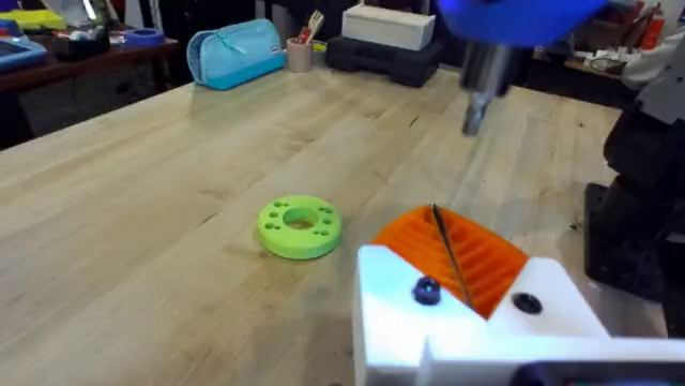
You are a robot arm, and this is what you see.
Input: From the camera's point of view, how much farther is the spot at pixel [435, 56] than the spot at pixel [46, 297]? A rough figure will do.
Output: 55 cm.
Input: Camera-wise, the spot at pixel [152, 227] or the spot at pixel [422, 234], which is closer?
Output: The spot at pixel [422, 234].
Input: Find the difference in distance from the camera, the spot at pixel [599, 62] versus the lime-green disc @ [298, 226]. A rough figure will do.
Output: 60 cm.
